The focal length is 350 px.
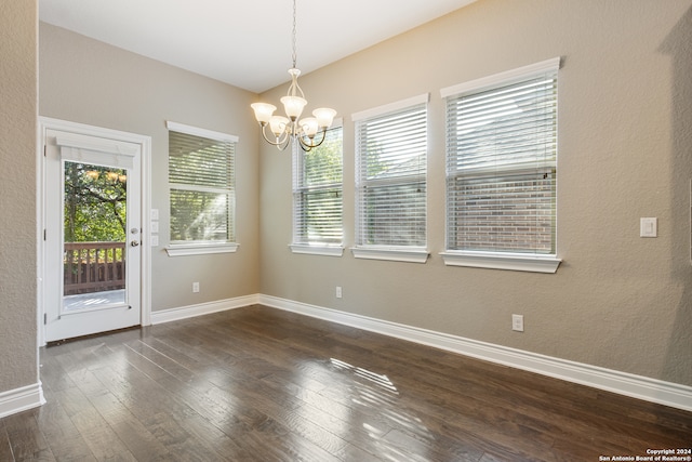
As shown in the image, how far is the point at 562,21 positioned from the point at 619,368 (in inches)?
97.6

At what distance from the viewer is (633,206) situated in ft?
7.60

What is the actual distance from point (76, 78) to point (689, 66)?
4947 millimetres

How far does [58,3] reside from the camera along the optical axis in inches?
119

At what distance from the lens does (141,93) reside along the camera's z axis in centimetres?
392

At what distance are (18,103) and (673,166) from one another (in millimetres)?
4050

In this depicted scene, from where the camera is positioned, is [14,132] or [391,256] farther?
[391,256]

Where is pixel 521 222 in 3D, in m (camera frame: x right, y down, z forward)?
(1.40, -0.07, 2.80)

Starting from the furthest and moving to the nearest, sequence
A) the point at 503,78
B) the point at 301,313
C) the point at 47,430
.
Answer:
the point at 301,313 → the point at 503,78 → the point at 47,430

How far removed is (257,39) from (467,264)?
118 inches

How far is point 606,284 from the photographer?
2.42 m

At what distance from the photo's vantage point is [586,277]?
2498 millimetres

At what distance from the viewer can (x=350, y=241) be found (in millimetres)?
3936

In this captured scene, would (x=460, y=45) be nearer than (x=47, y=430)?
No

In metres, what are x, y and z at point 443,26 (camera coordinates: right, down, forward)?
(0.88, -1.85, 3.18)

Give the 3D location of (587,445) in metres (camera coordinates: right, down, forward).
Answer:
(1.24, 1.10, 1.81)

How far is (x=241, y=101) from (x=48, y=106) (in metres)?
2.13

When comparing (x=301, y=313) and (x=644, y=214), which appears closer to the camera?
(x=644, y=214)

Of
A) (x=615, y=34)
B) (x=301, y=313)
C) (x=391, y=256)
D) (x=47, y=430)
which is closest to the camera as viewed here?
(x=47, y=430)

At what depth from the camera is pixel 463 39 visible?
3.06 metres

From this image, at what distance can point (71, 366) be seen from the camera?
283cm

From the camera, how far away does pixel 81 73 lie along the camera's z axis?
3.50m

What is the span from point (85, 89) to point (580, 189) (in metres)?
4.54
